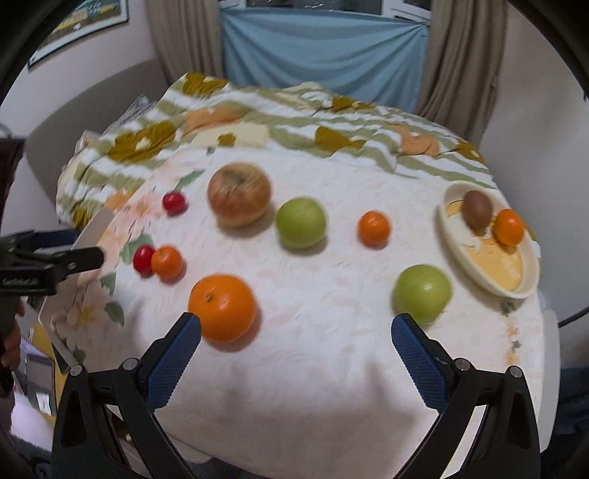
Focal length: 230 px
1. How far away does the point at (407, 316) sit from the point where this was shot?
About 10.0 cm
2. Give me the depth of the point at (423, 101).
About 97.9 cm
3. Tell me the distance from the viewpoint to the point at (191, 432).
About 13.0 cm
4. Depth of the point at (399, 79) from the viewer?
About 100.0 cm
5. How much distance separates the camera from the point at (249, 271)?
About 22.3 cm
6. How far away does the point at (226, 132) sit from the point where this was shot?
About 68.5 cm
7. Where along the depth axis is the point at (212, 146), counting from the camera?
About 67.1 cm
